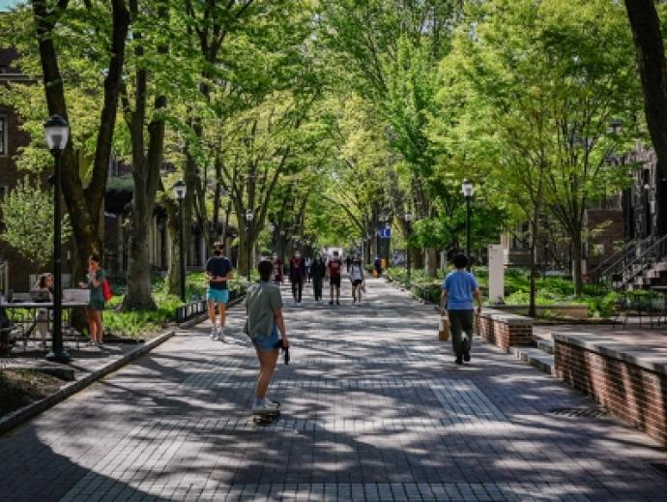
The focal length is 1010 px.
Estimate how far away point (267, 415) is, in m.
10.44
